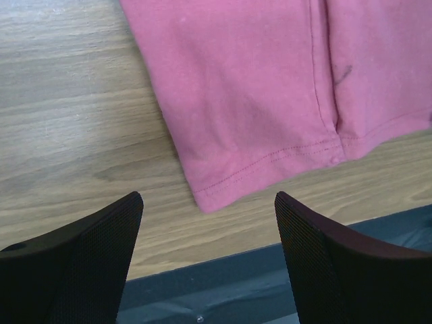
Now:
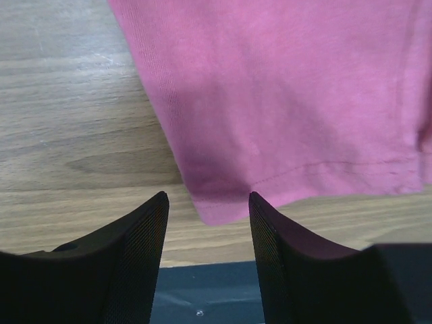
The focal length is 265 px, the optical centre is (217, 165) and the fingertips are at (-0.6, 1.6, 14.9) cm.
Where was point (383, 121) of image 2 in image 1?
[312, 117]
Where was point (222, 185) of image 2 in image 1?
[214, 178]
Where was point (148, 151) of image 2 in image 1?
[158, 158]
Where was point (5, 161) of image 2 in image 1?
[45, 177]
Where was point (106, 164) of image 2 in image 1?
[126, 172]
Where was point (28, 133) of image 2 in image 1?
[68, 151]
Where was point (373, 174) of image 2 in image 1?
[314, 152]
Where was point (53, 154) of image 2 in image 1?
[85, 167]
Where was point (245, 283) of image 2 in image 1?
[238, 278]
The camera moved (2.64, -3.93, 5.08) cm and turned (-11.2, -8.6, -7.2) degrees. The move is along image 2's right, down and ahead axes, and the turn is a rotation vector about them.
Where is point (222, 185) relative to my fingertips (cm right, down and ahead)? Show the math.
Same point in image 1: (214, 178)
Lens distortion: small
Corrected for the turn = (214, 178) rotated by (11.2, 8.6, 7.2) degrees = (256, 128)
Parallax in y = 128 − 185 = -57 px
Pixels from centre = 128 − 165 = -37 px
Depth = (focal length × move down − pixels from centre × move ahead) / parallax = (265 × (-3.93) − (-37) × 5.08) / (-57) = (-1041.45 − (-187.96)) / (-57) = -853.49 / (-57) = 15.0 cm
Right of the camera = (x − centre x) × depth / focal length = (222 − 217) × 15.0 / 265 = 0.3 cm
Down from the camera = (y − centre y) × depth / focal length = (185 − 165) × 15.0 / 265 = 1.1 cm
Offset = (right, down, depth) − fingertips = (0.3, 1.1, 15.0) − (-0.6, 1.6, 14.9) = (0.9, -0.5, 0.1) cm
Is that point where the fingertips would close? yes
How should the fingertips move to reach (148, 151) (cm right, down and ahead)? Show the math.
Same point in image 1: (158, 158)
Lens distortion: small
Corrected for the turn = (158, 158) rotated by (11.2, 8.6, 7.2) degrees = (202, 101)
Parallax in x = 202 − 148 = 54 px
Pixels from centre = 202 − 217 = -15 px
Depth = (focal length × move right − pixels from centre × move ahead) / parallax = (265 × 2.64 − (-15) × 5.08) / 54 = (699.6 − (-76.2)) / 54 = 775.8 / 54 = 14.4 cm
Right of the camera = (x − centre x) × depth / focal length = (148 − 217) × 14.4 / 265 = -3.7 cm
Down from the camera = (y − centre y) × depth / focal length = (151 − 165) × 14.4 / 265 = -0.8 cm
Offset = (right, down, depth) − fingertips = (-3.7, -0.8, 14.4) − (-0.6, 1.6, 14.9) = (-3.1, -2.4, -0.5) cm
Is that point where the fingertips would close? no
